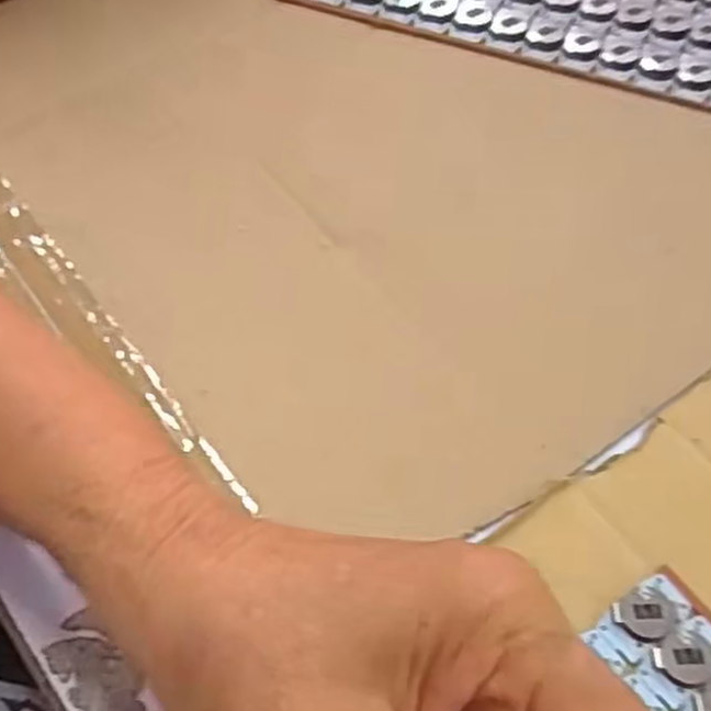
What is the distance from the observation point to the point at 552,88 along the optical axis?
0.405 m

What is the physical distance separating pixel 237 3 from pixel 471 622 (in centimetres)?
36.3

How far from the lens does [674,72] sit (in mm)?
395

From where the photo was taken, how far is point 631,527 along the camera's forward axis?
277 millimetres

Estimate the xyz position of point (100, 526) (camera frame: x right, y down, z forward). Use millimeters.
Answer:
(-57, 40, 190)

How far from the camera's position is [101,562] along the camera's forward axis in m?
0.188

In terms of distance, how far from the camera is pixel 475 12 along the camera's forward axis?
1.378 feet

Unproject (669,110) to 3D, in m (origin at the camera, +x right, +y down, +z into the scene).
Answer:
(0.148, -0.112, 0.391)

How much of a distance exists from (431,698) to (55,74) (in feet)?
1.239

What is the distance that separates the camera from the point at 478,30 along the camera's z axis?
41.4 centimetres

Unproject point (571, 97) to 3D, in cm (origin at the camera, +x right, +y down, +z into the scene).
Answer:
(10.4, -12.0, 40.3)

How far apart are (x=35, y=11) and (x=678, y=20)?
31.5 centimetres

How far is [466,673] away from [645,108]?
1.027 ft

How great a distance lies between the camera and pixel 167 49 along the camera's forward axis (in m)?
0.434

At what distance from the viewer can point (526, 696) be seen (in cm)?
16.5

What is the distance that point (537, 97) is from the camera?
16.08 inches

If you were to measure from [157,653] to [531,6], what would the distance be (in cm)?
36.5

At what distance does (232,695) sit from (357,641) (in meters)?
0.028
